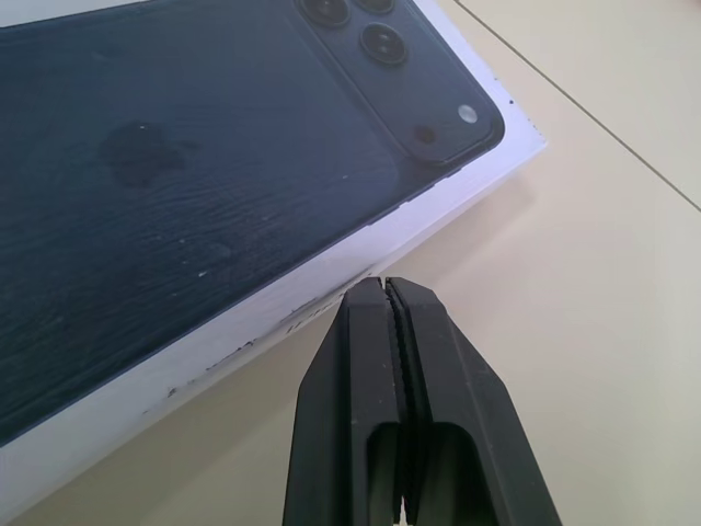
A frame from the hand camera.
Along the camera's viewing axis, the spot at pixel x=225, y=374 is 9.0 centimeters out.
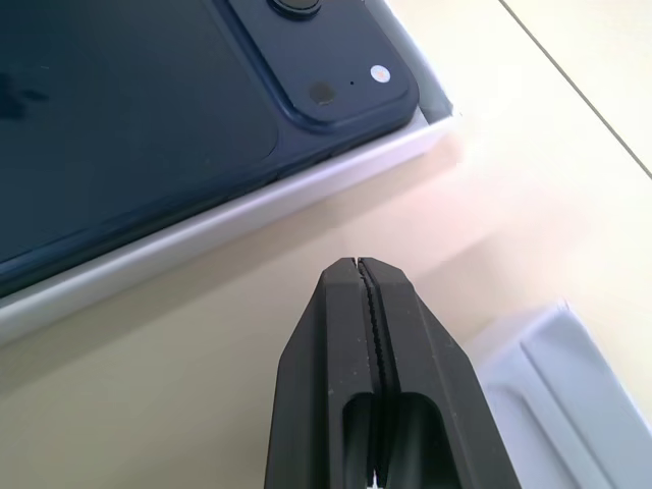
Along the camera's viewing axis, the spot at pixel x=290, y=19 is 11.9 centimeters out.
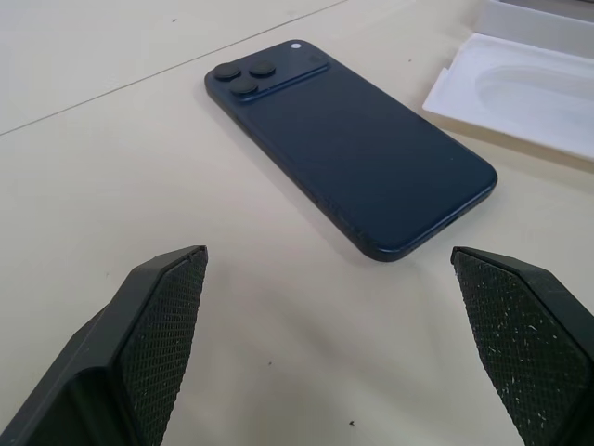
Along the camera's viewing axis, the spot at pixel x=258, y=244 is 14.1 centimeters out.
